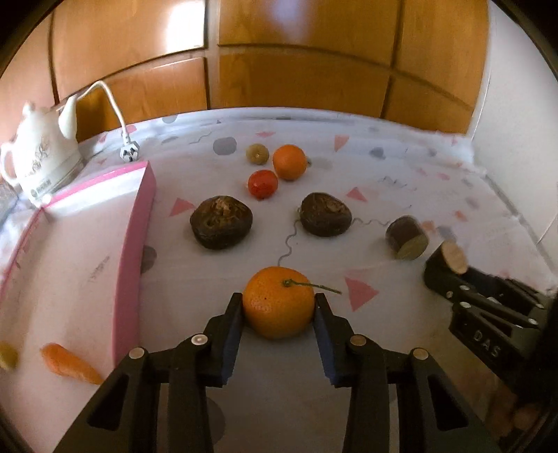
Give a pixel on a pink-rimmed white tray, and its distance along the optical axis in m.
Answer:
(134, 244), 0.125 m

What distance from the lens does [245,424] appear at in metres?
0.08

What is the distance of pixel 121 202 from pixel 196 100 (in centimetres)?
27.3

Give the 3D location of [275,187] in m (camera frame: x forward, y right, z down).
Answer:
(0.197, -0.001, -0.052)

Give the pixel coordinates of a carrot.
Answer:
[68,362]

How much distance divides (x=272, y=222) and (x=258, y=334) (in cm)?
9.6

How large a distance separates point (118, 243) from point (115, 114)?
0.36 m

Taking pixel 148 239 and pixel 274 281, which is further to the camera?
pixel 148 239

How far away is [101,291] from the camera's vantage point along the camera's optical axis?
114 millimetres

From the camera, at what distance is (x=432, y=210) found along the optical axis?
21.4cm

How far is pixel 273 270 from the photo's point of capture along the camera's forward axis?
0.11 metres

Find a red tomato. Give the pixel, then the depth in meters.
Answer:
(262, 183), 0.189 meters

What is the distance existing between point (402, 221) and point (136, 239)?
20.7 cm

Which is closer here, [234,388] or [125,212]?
[234,388]

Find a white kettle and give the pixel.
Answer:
(42, 163)

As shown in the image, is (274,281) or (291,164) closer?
(274,281)

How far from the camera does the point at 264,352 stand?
10.5 centimetres

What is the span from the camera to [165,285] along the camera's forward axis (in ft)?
0.42

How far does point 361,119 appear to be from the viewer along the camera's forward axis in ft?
1.25

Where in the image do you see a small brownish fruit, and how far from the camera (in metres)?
(257,153), 0.237 metres

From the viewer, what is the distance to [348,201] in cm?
20.9

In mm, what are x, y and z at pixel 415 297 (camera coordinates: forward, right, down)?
(134, 105, 41)
